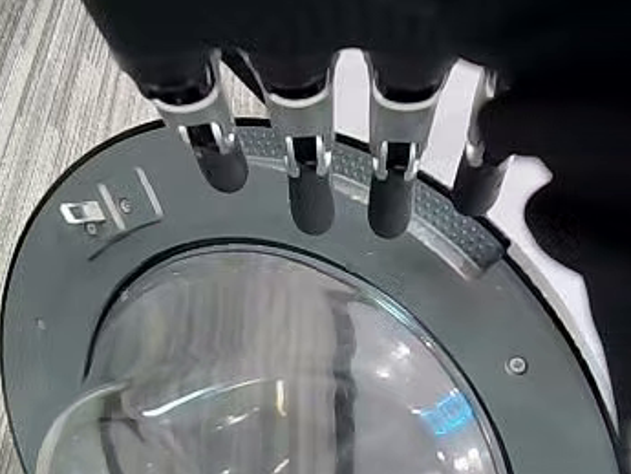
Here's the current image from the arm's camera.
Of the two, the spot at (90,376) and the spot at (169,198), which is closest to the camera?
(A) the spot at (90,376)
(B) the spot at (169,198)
(B) the spot at (169,198)
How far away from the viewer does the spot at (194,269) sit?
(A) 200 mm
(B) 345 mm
(B) 345 mm
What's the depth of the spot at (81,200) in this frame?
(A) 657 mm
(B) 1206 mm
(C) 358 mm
(C) 358 mm
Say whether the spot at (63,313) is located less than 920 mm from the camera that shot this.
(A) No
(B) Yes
(B) Yes
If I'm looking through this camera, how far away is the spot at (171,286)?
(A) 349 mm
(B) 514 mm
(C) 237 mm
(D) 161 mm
(A) 349 mm
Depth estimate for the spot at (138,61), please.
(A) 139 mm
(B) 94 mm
(B) 94 mm
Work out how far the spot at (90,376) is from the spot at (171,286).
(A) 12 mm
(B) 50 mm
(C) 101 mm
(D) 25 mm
(C) 101 mm
